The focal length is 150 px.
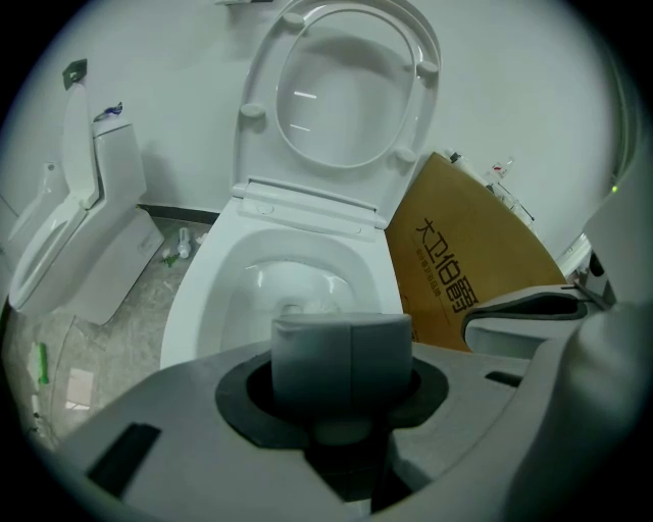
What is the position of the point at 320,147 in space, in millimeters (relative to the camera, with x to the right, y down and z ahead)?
(-15, -243, 290)

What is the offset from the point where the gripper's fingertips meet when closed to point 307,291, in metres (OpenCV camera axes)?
(-0.065, 0.036, 0.319)

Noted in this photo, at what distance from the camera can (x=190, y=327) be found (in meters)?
0.143

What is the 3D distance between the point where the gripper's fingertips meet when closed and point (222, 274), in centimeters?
20.5

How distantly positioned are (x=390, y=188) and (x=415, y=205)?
1.089 ft

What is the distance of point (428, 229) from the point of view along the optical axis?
485mm

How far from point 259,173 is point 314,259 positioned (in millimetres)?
233

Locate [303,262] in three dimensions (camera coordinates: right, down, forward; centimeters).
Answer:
(-6.3, 0.8, 39.9)

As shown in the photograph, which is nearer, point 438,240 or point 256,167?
point 256,167

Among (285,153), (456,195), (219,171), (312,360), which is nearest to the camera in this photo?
(312,360)

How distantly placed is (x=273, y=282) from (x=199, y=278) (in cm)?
21.0

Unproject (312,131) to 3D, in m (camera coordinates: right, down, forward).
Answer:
(-0.031, -0.272, 0.269)

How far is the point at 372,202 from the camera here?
0.347 m

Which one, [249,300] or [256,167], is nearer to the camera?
[256,167]

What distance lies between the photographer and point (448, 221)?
40.6cm

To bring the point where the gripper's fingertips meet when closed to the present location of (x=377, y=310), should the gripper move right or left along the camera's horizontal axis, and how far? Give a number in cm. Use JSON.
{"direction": "right", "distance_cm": 7.6}

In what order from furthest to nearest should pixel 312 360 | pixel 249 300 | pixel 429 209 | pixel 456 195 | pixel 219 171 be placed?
pixel 219 171 → pixel 429 209 → pixel 456 195 → pixel 249 300 → pixel 312 360

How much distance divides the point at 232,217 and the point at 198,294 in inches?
6.52

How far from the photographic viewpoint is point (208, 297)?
0.177 metres

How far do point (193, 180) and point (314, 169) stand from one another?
0.712 m

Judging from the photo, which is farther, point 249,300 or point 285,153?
point 249,300

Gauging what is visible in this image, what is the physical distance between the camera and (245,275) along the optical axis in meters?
0.299

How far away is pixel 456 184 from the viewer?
0.379 m

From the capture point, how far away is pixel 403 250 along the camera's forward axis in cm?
59.9

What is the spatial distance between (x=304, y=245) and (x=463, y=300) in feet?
1.431

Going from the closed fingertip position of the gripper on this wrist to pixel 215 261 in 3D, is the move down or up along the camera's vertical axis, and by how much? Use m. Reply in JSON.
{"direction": "up", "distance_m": 0.050}

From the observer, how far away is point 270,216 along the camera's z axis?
11.49 inches
